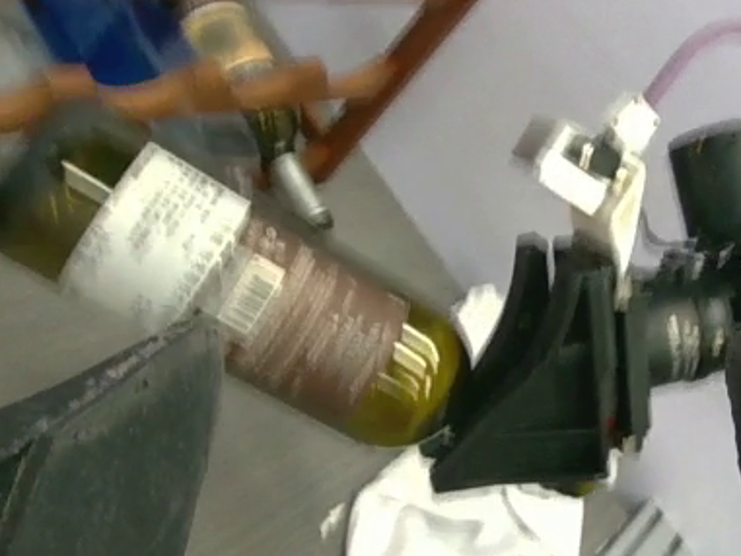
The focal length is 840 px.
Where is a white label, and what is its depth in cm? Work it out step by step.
Location: (156, 243)
Edge pixels: (116, 310), (200, 173)
Size in pixels = √((200 − 116)² + (310 − 173)²) = 161 px
Real size ≈ 6.1 cm
Depth = focal length × real size ÷ size in pixels = 840 × 6.1 ÷ 161 = 31.8 cm
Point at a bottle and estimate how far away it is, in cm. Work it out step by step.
Location: (111, 216)
Edge pixels: (17, 157), (444, 409)
Size in pixels = √((444 − 17)² + (409 − 157)²) = 496 px
Real size ≈ 19.5 cm
Depth = focal length × real size ÷ size in pixels = 840 × 19.5 ÷ 496 = 33.0 cm
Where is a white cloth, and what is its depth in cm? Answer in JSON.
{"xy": [477, 547], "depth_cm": 62.2}
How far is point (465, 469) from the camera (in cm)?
37.8
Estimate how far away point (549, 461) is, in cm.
38.3
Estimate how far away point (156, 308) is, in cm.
31.8
